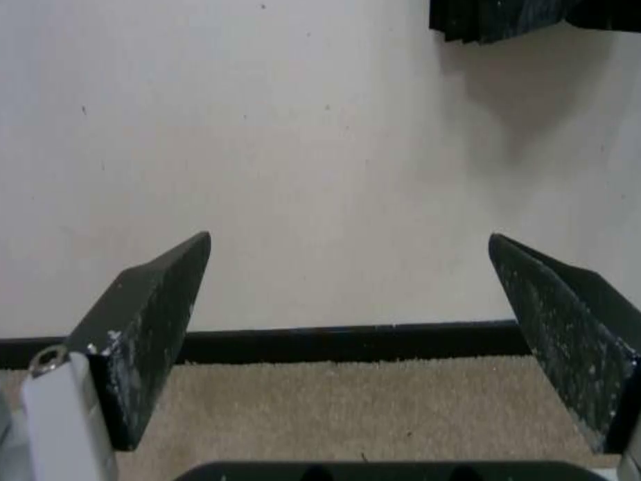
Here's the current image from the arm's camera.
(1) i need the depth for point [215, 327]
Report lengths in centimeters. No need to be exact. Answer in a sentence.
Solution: Relative to the camera, point [215, 327] sits at a depth of 59 cm.
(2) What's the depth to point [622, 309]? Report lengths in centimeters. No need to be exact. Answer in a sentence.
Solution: From the lens, point [622, 309] is about 8 cm away.
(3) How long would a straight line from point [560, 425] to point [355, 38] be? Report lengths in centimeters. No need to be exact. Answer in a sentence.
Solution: Between point [560, 425] and point [355, 38], the distance is 49 cm.
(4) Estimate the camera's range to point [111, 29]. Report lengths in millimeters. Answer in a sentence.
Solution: The z-distance from the camera to point [111, 29] is 412 mm.
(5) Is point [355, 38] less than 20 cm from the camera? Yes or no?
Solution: No.
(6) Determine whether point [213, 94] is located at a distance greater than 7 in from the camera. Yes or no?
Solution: Yes.
